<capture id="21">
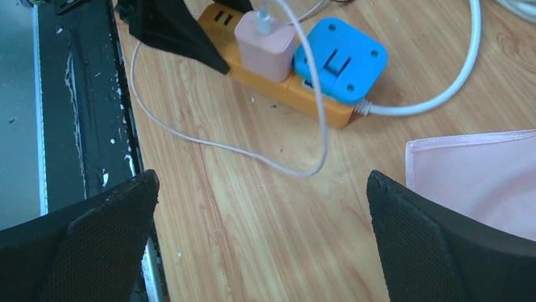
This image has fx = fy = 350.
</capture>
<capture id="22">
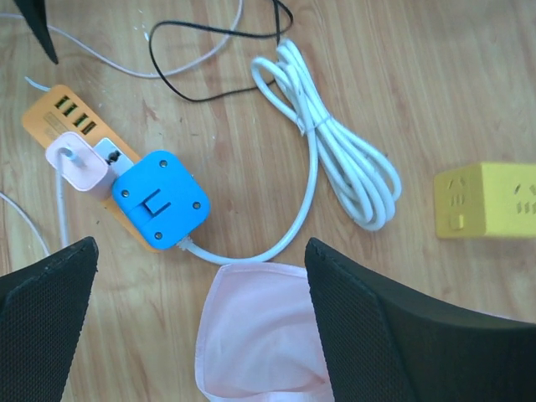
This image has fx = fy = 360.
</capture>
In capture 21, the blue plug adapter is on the right.
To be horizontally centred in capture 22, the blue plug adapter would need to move right.
